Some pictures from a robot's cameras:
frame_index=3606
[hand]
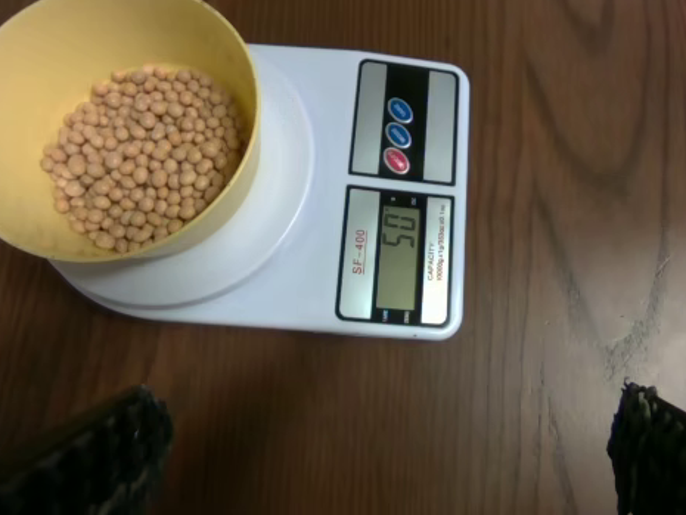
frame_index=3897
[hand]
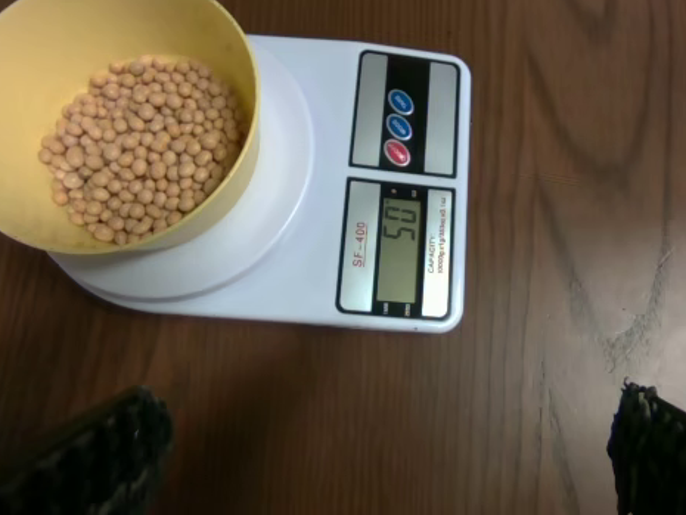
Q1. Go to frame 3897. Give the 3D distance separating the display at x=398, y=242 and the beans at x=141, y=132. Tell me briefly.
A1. 130 mm or so.

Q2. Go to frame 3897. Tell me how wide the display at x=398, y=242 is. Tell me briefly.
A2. The display at x=398, y=242: about 21 mm.

